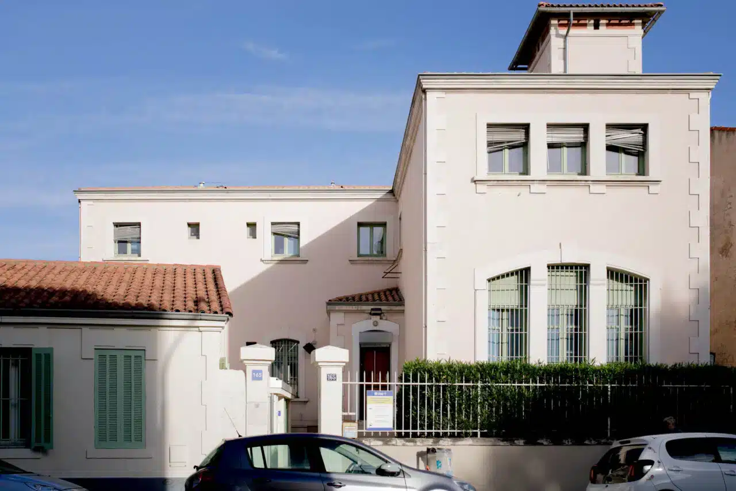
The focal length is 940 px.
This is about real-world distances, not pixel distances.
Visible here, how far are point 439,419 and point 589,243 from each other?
5259mm

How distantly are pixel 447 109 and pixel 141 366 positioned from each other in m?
8.25

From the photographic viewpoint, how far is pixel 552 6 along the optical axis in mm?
23172

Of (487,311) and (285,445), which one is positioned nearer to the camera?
(285,445)

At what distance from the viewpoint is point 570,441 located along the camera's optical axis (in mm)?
17250

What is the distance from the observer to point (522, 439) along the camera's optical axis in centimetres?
1720

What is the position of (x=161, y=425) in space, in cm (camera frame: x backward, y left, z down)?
(-1675, 370, 321)

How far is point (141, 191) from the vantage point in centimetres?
3123

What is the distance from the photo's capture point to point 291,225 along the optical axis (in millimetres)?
31297

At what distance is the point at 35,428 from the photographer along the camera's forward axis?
1628 cm

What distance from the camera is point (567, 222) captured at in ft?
64.8

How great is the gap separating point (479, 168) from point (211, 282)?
617 centimetres

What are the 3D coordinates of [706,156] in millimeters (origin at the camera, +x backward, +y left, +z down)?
(-19953, -7229, -1889)

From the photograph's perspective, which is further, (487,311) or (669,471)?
(487,311)

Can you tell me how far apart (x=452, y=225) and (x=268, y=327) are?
1221cm

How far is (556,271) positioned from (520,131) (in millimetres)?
3108

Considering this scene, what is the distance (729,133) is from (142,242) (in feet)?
60.7

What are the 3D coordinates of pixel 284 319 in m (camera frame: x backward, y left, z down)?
(-30.55, 2.71, 2.40)

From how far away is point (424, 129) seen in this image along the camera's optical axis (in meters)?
19.9

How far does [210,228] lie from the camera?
102 feet

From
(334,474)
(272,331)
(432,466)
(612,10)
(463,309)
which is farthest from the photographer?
(272,331)

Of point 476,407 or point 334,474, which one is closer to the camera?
point 334,474

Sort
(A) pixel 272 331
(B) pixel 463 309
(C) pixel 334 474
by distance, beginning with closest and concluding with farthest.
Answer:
(C) pixel 334 474 → (B) pixel 463 309 → (A) pixel 272 331
